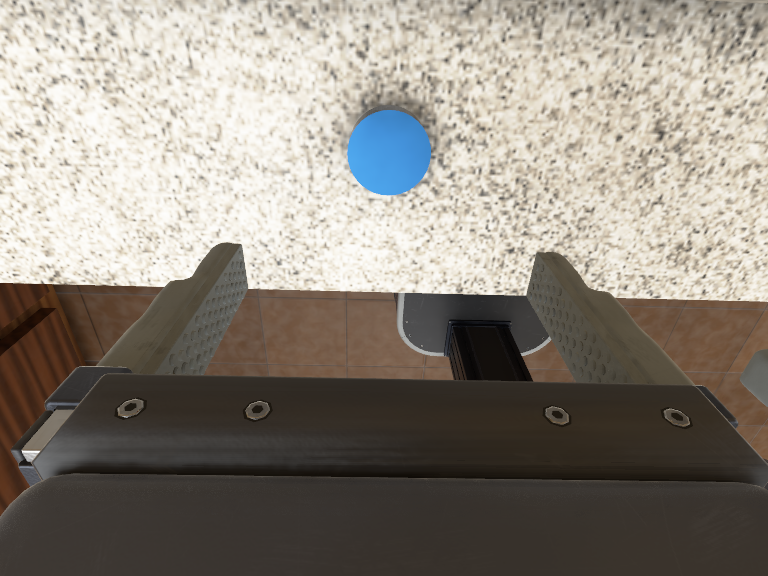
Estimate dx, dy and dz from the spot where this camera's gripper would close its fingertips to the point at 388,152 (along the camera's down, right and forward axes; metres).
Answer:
(-0.090, 0.001, 0.137)

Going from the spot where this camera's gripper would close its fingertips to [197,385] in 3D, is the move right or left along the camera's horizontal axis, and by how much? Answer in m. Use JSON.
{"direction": "left", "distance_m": 0.035}

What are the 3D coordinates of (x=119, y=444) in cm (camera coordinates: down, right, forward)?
(2.4, -4.0, 6.3)

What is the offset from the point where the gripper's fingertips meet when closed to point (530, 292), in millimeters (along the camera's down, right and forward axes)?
(9, 55, 1)

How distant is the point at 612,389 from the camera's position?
0.254 ft

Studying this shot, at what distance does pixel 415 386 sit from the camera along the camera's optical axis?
0.250 ft

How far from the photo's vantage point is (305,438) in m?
0.065

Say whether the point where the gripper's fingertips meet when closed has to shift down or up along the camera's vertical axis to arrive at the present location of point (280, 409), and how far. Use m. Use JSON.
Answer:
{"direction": "down", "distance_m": 0.027}

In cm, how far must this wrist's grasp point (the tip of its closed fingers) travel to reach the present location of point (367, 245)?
20.4

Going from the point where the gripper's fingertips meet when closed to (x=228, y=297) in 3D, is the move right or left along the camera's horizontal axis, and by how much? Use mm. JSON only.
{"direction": "left", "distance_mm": 55}

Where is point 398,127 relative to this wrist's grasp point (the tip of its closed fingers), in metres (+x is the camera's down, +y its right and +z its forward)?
(-0.105, 0.008, 0.128)

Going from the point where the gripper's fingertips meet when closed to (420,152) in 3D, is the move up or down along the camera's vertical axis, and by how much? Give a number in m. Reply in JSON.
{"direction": "up", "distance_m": 0.090}

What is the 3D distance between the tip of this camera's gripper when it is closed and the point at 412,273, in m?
0.217

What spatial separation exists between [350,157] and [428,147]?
0.056m

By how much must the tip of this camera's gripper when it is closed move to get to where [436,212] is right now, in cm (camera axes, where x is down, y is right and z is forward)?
(-5.6, 4.2, 18.7)

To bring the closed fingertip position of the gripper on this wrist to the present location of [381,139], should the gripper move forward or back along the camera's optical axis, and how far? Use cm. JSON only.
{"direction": "forward", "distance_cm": 13.2}

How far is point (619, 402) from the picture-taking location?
7.5 centimetres

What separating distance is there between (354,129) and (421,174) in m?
0.058

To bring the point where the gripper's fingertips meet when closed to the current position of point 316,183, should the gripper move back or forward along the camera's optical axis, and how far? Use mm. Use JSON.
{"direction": "forward", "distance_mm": 172}

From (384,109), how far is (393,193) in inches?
2.31
